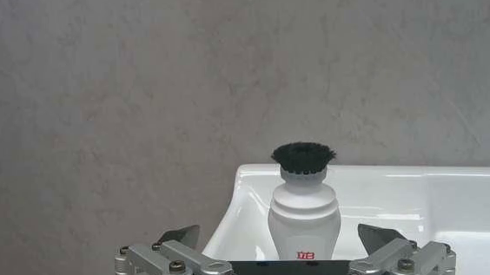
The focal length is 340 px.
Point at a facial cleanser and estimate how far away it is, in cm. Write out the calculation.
Pixel: (303, 209)
Opposite edges: (271, 201), (337, 201)
Apparent size = 337 - 271 = 66 px
Real size ~ 3.6 cm
Depth = focal length * real size / apparent size = 340 * 3.6 / 66 = 18.5 cm
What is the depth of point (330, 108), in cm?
35.9
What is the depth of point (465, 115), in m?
0.34
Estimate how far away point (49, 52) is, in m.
0.39
